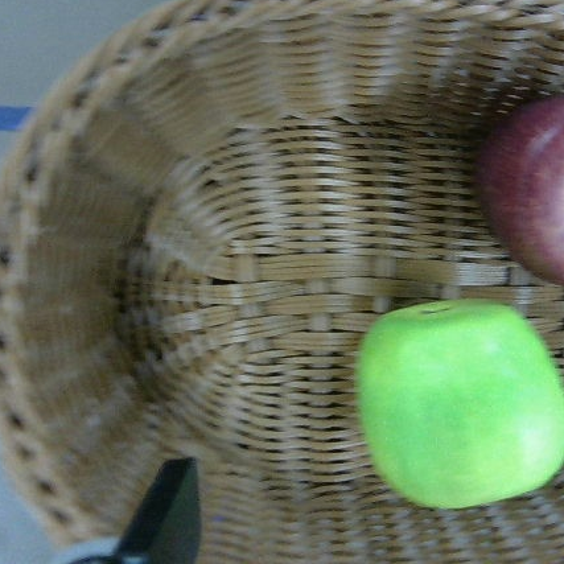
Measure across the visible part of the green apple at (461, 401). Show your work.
True size ≈ 7.8 cm
Edge pixels: (360, 420), (562, 384)
Size in pixels = √((562 - 360)² + (420 - 384)²) = 205 px
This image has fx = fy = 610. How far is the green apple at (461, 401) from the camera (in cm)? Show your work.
Distance from the camera = focal length · true size / size in pixels = 610 · 7.8 / 205 = 23.2 cm
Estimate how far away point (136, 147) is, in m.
0.229
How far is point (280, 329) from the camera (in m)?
0.269
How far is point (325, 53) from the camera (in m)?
0.236
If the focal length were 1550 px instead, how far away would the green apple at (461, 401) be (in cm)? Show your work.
Distance from the camera = focal length · true size / size in pixels = 1550 · 7.8 / 205 = 59.0 cm
